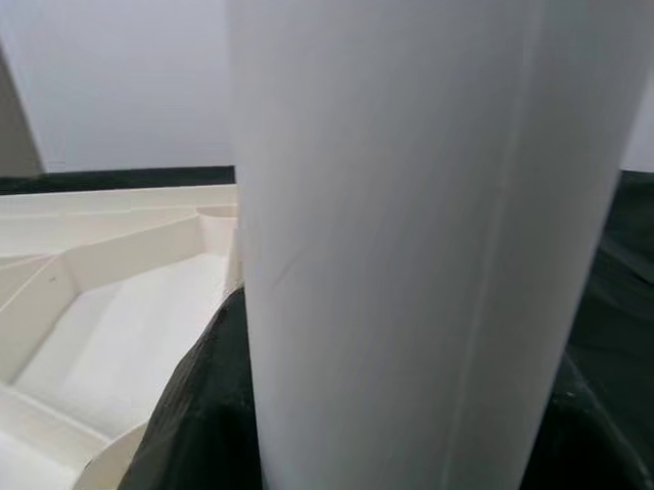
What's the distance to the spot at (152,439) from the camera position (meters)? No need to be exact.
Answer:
approx. 0.06 m
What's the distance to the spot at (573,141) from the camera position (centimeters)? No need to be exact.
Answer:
approx. 5 cm
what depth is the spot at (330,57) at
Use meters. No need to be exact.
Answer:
approx. 0.04 m
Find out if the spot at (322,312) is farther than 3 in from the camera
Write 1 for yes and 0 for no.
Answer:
0
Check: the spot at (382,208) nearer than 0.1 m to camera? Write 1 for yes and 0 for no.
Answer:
1
